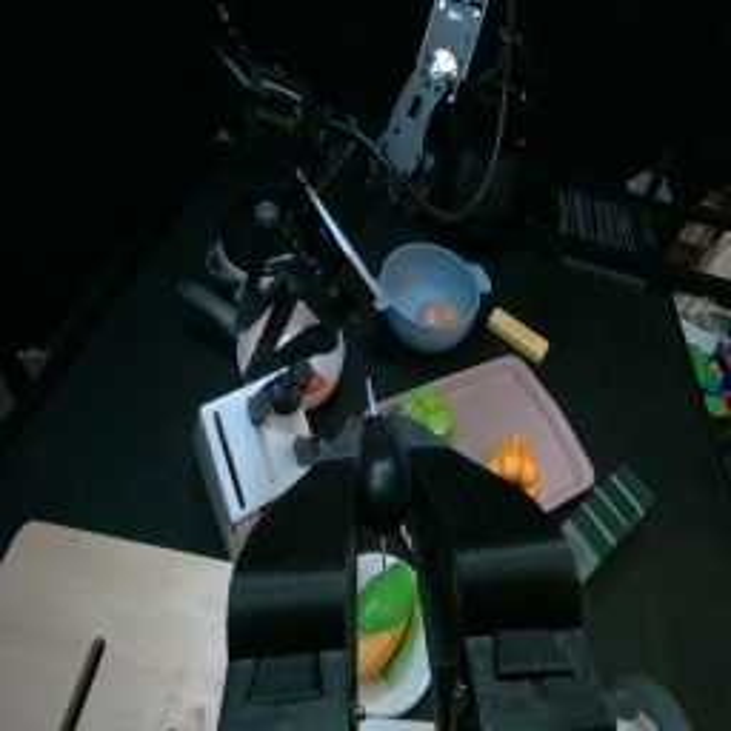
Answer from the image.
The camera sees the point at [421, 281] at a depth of 22.8 in.
